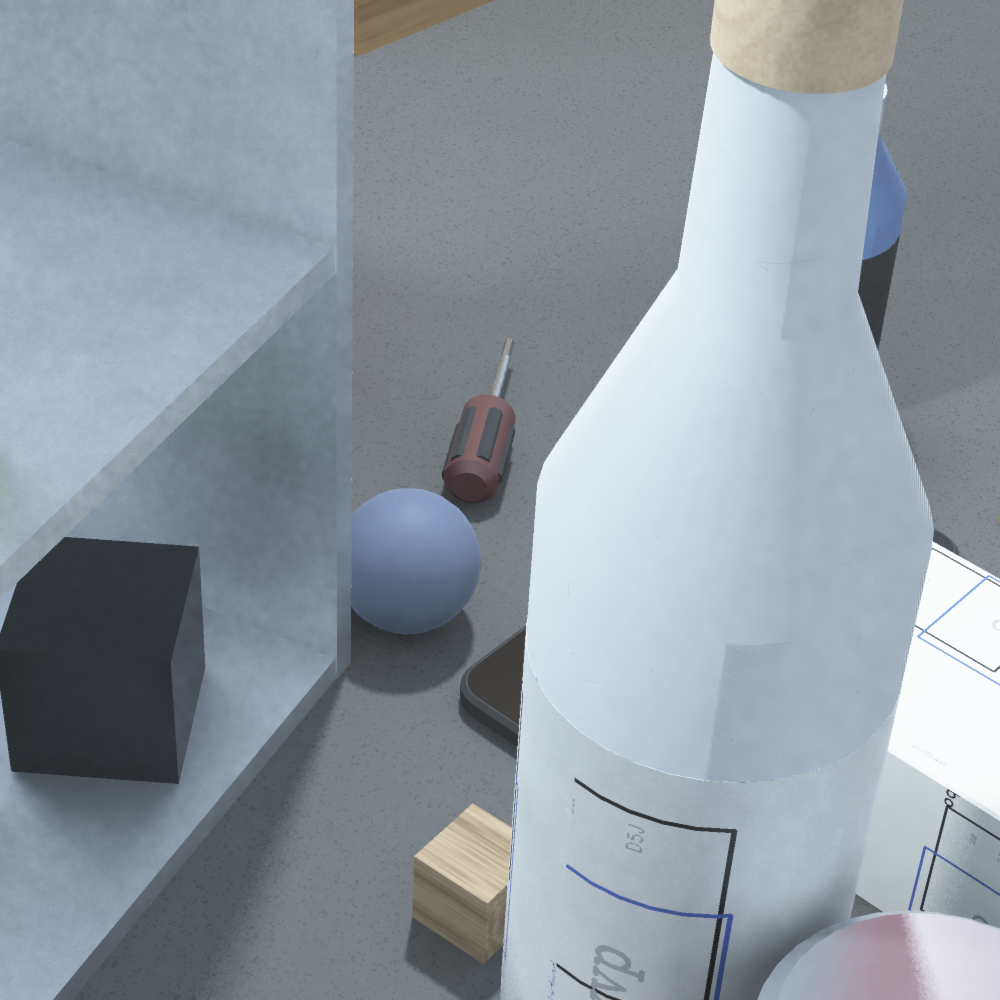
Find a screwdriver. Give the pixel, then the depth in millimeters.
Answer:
(482, 441), 713 millimeters

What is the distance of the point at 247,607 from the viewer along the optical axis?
654 mm

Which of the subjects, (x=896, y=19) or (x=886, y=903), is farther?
(x=886, y=903)

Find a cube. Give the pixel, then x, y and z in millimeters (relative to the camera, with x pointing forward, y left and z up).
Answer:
(465, 883), at (567, 9, -96)

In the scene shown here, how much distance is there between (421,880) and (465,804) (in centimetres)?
4.6

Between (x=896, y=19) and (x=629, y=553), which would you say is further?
(x=629, y=553)

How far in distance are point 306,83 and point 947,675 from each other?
22.3 cm

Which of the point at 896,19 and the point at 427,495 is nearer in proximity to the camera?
the point at 896,19

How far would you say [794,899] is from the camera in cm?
45.4

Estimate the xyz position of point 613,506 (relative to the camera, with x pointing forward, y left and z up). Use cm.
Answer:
(40.6, -2.0, -0.1)

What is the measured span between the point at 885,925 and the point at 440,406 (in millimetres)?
341

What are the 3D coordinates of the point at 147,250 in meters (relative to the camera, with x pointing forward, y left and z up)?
(0.554, 0.087, 0.061)

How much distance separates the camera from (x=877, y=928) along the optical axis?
0.451 meters

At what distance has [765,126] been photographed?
1.191 ft

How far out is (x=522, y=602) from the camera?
684 mm

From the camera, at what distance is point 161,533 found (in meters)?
0.653

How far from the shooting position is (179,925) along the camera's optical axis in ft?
1.911

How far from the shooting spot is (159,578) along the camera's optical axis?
1.983 ft

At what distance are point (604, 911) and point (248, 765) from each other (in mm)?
183
